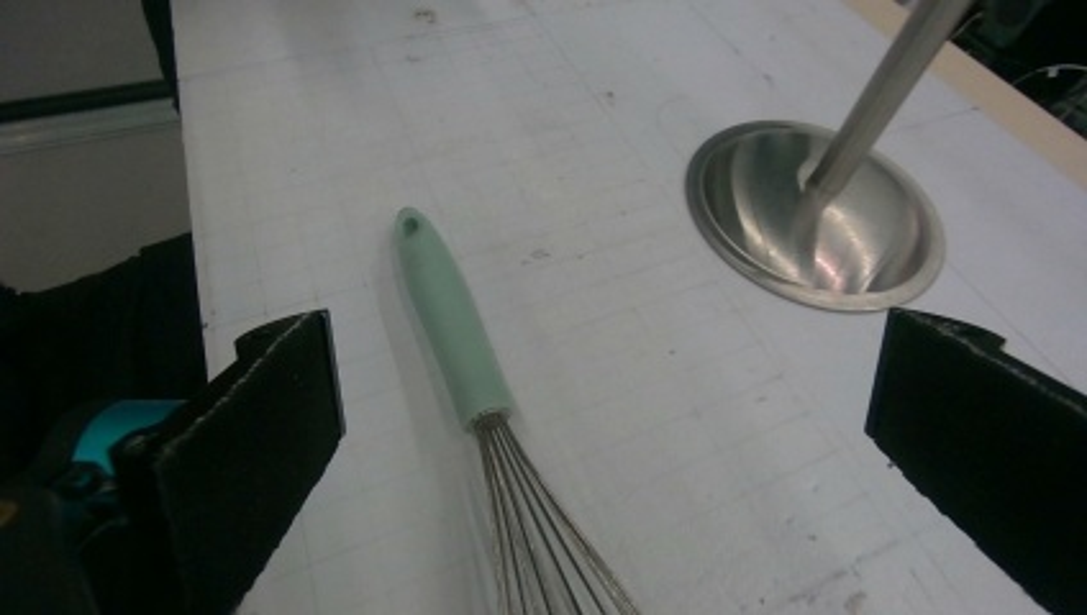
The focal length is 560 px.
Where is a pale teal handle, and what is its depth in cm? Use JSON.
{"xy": [439, 290], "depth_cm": 24.8}
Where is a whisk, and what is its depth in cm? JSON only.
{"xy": [552, 572], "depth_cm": 20.8}
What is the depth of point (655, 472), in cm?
23.1
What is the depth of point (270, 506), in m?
0.070
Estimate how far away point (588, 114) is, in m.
0.359
